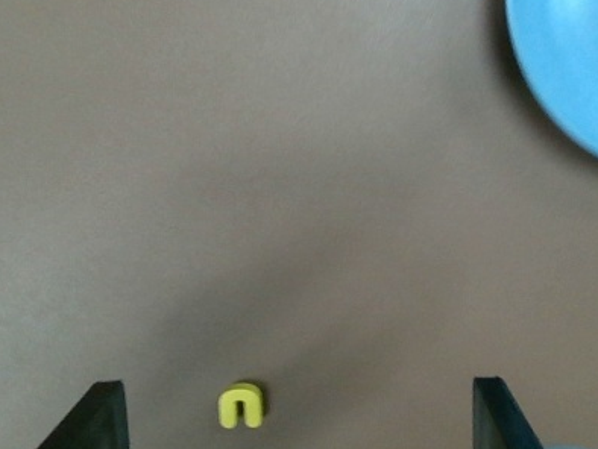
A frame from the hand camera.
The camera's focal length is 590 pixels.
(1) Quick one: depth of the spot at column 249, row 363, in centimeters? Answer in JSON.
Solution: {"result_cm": 35.3}
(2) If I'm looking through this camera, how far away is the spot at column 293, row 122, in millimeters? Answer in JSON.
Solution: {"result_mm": 321}
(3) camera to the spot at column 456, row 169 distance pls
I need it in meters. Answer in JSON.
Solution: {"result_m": 0.322}
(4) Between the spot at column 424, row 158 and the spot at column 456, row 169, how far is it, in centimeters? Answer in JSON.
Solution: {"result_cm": 1.9}
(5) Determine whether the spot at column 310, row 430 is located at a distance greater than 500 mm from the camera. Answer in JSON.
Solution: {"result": false}
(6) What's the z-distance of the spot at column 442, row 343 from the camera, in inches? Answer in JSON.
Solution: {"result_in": 13.6}
